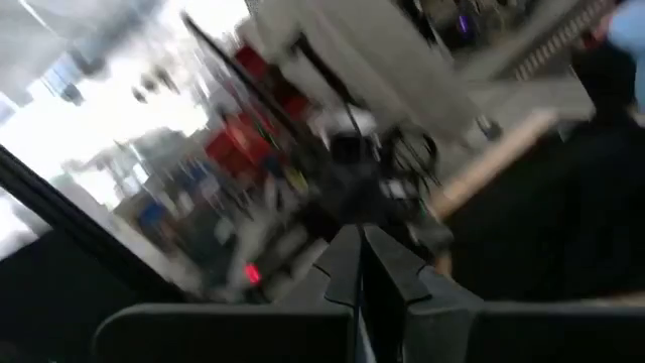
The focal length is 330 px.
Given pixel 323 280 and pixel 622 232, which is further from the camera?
pixel 622 232

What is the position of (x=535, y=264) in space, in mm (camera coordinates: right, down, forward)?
(261, 101, 401)

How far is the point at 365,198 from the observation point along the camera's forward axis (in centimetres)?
43.9

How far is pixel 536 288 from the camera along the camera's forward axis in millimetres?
392

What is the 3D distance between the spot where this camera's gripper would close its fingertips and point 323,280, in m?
0.04

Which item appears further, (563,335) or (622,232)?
(622,232)

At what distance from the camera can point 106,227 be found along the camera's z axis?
0.54 metres

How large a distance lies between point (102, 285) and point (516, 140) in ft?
2.52

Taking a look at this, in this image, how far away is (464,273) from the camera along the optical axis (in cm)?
46.3

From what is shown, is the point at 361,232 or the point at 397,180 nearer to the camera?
the point at 361,232

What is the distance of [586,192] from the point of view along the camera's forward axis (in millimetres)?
395

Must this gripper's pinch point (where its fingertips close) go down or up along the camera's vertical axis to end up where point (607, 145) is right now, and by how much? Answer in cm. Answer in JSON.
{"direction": "up", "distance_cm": 6.7}

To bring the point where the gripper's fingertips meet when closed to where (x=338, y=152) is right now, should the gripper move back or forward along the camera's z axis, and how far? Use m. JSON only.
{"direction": "forward", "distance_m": 0.337}

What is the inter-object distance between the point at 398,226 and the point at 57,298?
1.863 feet

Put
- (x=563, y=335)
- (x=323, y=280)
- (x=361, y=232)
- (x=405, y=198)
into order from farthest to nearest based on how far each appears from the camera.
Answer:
(x=405, y=198) > (x=361, y=232) > (x=323, y=280) > (x=563, y=335)

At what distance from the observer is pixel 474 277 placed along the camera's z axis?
44.8 cm

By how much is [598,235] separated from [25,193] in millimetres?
762

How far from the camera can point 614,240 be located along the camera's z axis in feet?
1.19

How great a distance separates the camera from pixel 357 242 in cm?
8.8

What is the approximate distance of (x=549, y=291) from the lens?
0.38m

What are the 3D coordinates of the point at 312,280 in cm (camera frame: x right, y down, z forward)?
(-0.3, 2.0, 6.7)

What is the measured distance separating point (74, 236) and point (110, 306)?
134 mm

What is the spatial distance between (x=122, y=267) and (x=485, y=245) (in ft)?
1.84

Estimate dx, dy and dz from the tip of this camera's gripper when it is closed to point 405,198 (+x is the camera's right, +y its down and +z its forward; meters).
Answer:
(0.105, 0.003, 0.364)

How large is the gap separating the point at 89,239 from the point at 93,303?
0.12m

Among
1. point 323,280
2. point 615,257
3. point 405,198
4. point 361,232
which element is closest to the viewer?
point 323,280

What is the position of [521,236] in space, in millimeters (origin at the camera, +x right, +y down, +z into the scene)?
(255, 69, 421)
